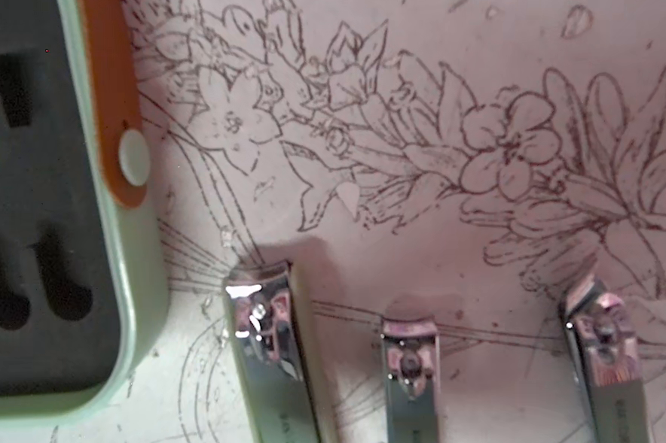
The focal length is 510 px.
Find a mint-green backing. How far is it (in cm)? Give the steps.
Position in the image: (287, 419)
Edge pixels: (256, 441), (335, 423)
Size in the image = sqrt((335 - 256)^2 + (441 - 423)^2) = 81 px
Real size ≈ 1.9 cm
Distance = focal length * real size / size in the image = 510 * 1.9 / 81 = 12.0 cm
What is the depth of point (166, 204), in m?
0.122
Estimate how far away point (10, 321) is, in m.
0.122
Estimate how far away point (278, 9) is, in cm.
11.1
